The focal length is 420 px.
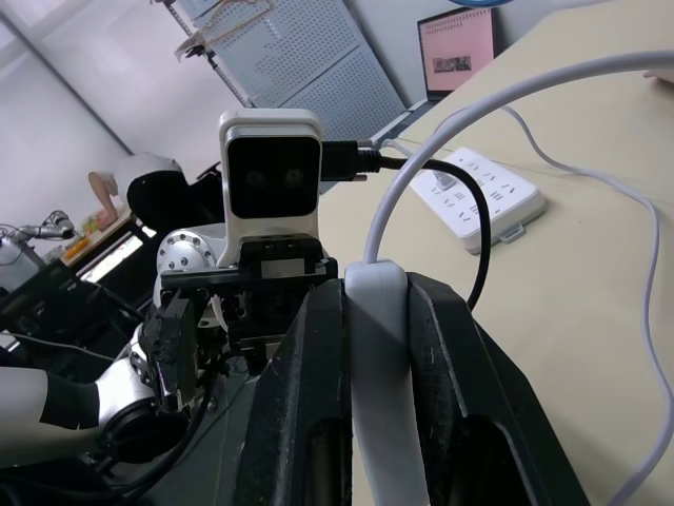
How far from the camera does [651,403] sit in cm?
22.7

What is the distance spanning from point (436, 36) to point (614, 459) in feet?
4.15

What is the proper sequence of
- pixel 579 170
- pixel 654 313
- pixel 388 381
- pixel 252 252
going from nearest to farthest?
1. pixel 388 381
2. pixel 252 252
3. pixel 654 313
4. pixel 579 170

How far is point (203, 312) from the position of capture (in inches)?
7.68

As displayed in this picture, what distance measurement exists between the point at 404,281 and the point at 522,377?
3.3 centimetres

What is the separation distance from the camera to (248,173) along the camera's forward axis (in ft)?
0.56

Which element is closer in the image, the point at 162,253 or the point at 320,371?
the point at 320,371

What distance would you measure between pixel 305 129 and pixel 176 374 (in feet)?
0.34

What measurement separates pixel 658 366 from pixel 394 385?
23.3 centimetres

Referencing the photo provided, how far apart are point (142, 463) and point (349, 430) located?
0.33 m

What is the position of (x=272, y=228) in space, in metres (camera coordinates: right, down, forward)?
(-0.027, -0.011, 0.188)

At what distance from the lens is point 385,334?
8.8 cm

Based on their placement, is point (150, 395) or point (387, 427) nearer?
point (387, 427)

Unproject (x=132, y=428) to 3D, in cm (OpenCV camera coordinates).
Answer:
(-14.6, 12.9, 30.2)

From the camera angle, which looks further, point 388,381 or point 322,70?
point 322,70

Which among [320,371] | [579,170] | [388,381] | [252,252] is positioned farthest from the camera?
[579,170]

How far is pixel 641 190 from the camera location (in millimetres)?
339

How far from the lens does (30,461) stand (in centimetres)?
28.9

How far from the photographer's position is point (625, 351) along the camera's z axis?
0.26 meters

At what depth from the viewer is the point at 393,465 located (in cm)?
9.5

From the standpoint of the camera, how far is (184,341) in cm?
15.2

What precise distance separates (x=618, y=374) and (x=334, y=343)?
0.26m

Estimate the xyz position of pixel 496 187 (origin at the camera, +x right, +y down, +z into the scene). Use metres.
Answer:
(0.164, -0.066, 0.411)
